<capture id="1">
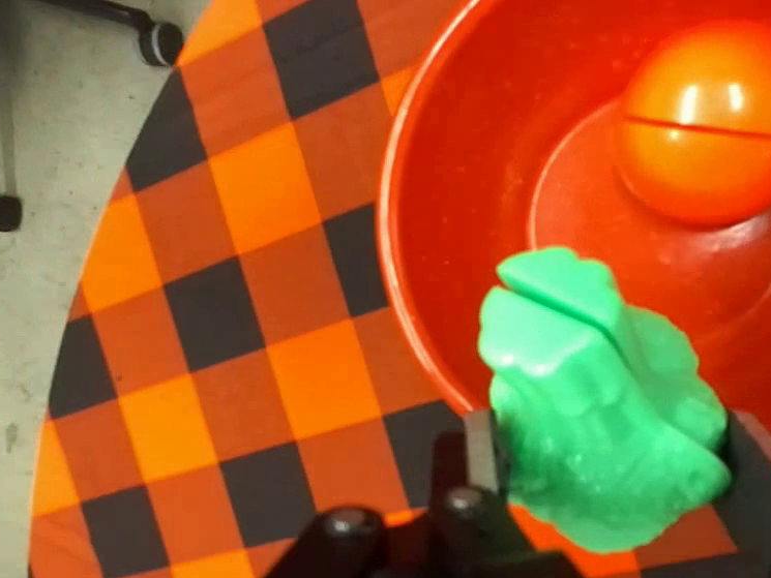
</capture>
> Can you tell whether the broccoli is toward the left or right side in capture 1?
right
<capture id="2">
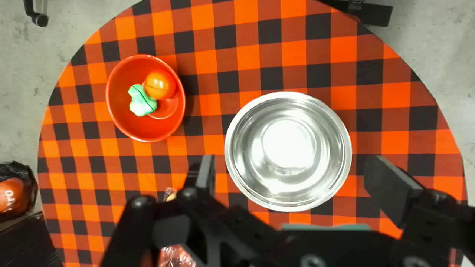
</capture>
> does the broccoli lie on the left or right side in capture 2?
left
